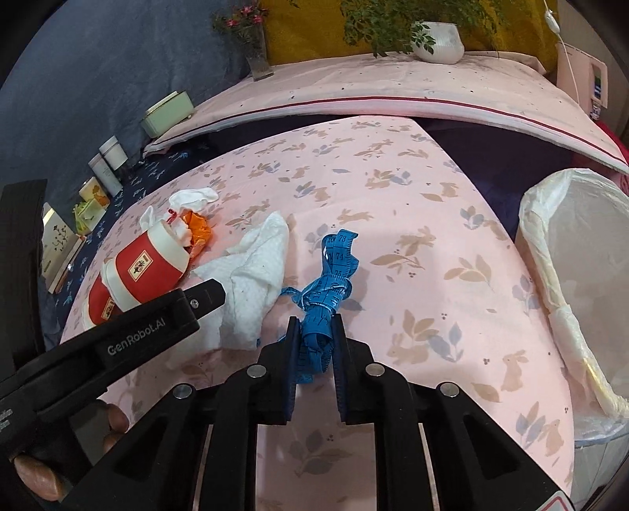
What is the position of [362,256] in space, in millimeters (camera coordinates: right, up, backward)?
(34, 6, -175)

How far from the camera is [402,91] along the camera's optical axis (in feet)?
0.952

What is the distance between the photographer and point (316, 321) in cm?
11.5

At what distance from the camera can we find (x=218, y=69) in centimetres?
81.6

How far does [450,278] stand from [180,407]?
0.526 feet

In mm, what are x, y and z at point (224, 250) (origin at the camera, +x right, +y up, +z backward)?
(-88, 13, -223)

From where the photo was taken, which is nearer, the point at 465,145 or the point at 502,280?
the point at 502,280

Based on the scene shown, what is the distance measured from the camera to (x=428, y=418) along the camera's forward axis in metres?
0.062

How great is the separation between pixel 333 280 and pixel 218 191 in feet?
0.817

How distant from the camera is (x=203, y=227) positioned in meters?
0.229

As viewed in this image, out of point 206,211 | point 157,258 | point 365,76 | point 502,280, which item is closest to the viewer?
point 502,280

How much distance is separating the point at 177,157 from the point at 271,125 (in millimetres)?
387

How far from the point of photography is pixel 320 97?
35.4 centimetres

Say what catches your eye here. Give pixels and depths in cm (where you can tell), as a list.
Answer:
- white-lined bin [581, 275]
- crumpled blue measuring tape [331, 275]: 13.0 cm

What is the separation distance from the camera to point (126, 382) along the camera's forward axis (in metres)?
0.162

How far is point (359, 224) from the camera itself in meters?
0.195

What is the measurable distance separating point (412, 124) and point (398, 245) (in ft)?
0.786

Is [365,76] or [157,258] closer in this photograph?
[157,258]
